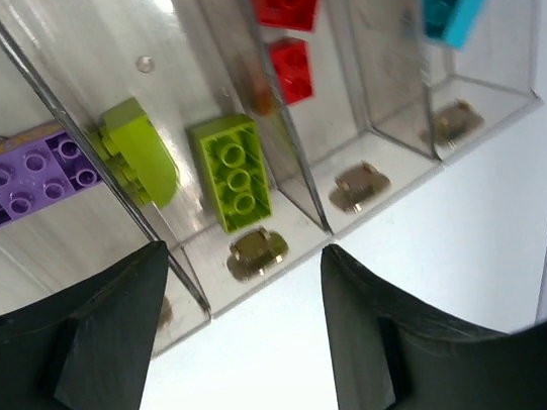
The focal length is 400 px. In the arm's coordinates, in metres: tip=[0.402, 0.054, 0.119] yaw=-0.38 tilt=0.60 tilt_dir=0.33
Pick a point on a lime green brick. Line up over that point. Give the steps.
Lime green brick: pixel (226, 141)
Going straight down, the gripper lands at: (185, 184)
Offset right in the image: about 0.027 m
Offset up in the image: about 0.015 m
Image right, in the arm's axes = (cos(yaw), sin(yaw)) = (cos(-0.38), sin(-0.38)) = (0.929, -0.371)
Image up, in the arm's axes = (-sin(yaw), cos(yaw)) = (0.371, 0.929)
Move = offset right * image right + offset up * image up = 0.027 * (0.929, -0.371) + 0.015 * (0.371, 0.929) = (0.031, 0.004) m
Target = tip + move = (0.402, 0.054) + (0.031, 0.004) = (0.433, 0.058) m
Length of the move = sqrt(0.031^2 + 0.004^2) = 0.031 m
Already lined up (within 0.02 m)? 0.031 >= 0.02, so no
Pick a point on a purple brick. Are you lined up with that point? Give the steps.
Purple brick: pixel (22, 175)
Going straight down, the gripper lands at: (185, 184)
Offset right in the image: about -0.070 m
Offset up in the image: about 0.014 m
Image right, in the arm's axes = (cos(yaw), sin(yaw)) = (cos(-0.38), sin(-0.38)) = (0.929, -0.371)
Image up, in the arm's axes = (-sin(yaw), cos(yaw)) = (0.371, 0.929)
Move = offset right * image right + offset up * image up = -0.070 * (0.929, -0.371) + 0.014 * (0.371, 0.929) = (-0.060, 0.039) m
Target = tip + move = (0.402, 0.054) + (-0.060, 0.039) = (0.342, 0.093) m
Length of the move = sqrt((-0.060)^2 + 0.039^2) = 0.072 m
Lined up (within 0.02 m)? 0.072 >= 0.02, so no
